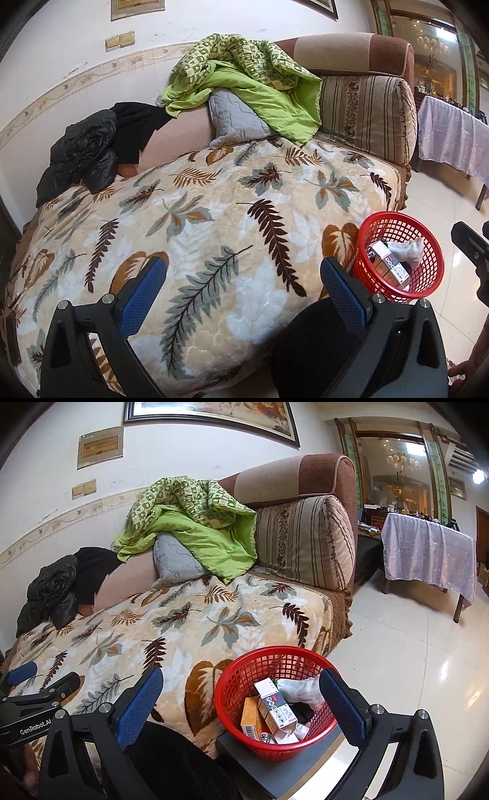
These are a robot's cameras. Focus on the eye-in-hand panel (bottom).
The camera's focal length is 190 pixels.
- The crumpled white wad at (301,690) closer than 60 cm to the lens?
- yep
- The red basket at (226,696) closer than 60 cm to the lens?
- yep
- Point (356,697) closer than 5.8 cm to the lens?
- nope
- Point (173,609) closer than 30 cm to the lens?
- nope
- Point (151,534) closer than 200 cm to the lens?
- yep
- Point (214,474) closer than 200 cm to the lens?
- yep
